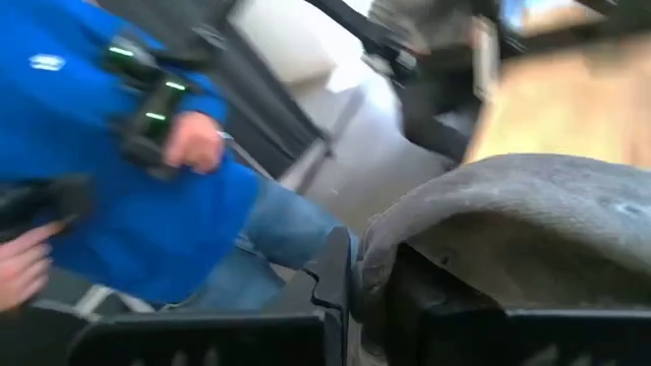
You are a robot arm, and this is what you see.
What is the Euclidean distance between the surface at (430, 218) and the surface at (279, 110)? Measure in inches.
about 96 inches
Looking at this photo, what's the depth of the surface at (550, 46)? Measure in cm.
about 64 centimeters
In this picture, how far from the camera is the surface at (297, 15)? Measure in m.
about 3.15 meters
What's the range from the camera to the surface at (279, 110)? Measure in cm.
about 241 centimeters
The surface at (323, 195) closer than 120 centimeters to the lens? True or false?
false
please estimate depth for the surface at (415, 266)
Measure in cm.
about 7 centimeters
